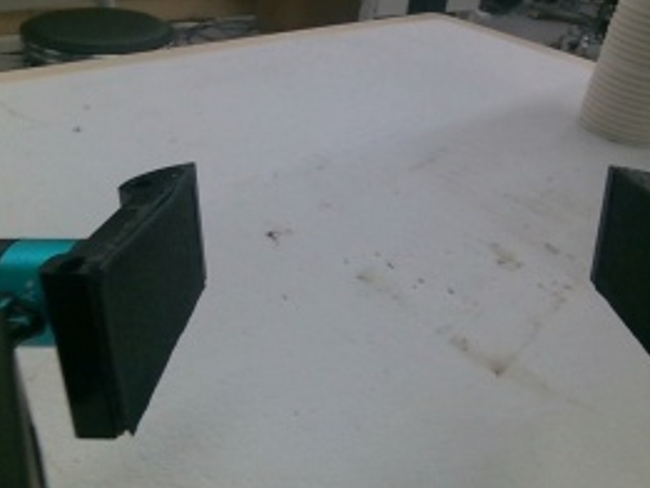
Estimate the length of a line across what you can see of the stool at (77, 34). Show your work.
Real size ≈ 28.9 cm
Endpoints: (24, 41), (165, 23)
Apparent size = √((165 − 24)² + (41 − 23)²) = 142 px
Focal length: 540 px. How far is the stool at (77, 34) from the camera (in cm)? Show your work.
Distance from the camera = focal length × real size ÷ apparent size = 540 × 28.9 ÷ 142 = 109.9 cm
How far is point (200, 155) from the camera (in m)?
0.323
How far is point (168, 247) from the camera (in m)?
0.087
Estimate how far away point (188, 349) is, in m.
0.197
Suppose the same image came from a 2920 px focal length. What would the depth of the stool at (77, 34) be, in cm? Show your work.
Distance from the camera = focal length × real size ÷ apparent size = 2920 × 28.9 ÷ 142 = 594.3 cm
